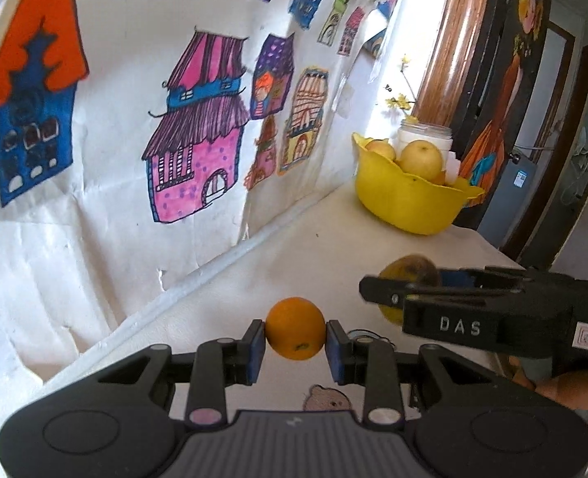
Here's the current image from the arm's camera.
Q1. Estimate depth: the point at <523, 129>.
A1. Close to 173.0 cm.

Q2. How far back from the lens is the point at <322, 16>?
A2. 21.0 cm, roughly.

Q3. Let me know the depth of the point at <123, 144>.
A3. Roughly 12.0 cm from the viewpoint.

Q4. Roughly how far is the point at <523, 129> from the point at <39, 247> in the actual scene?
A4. It's about 261.3 cm.

